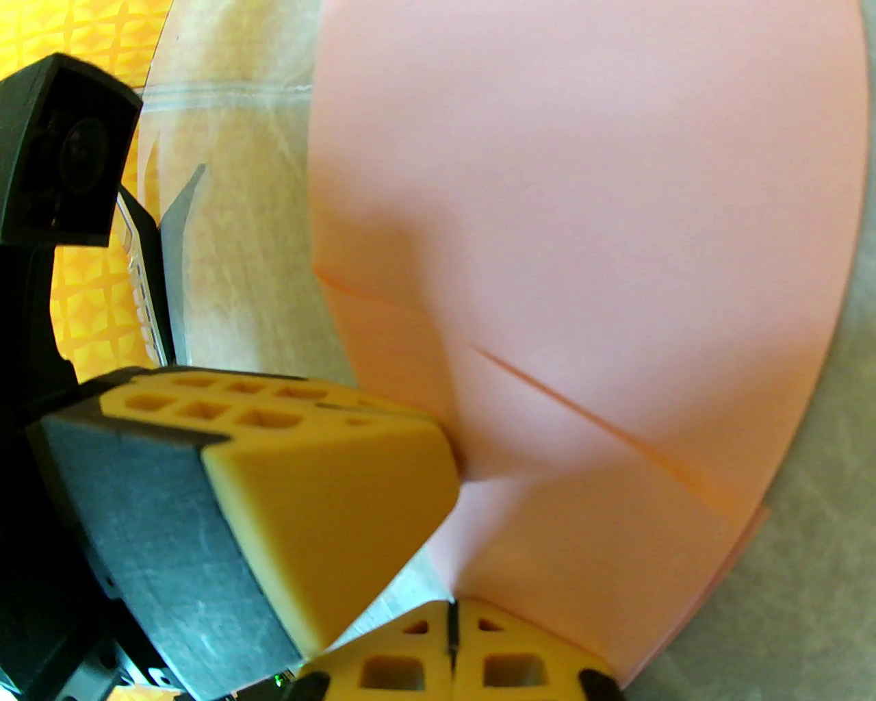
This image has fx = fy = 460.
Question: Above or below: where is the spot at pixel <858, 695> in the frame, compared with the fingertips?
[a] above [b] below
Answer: b

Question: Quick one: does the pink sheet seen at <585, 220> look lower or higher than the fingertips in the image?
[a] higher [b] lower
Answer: a

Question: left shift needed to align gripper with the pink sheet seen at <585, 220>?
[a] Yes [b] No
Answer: b

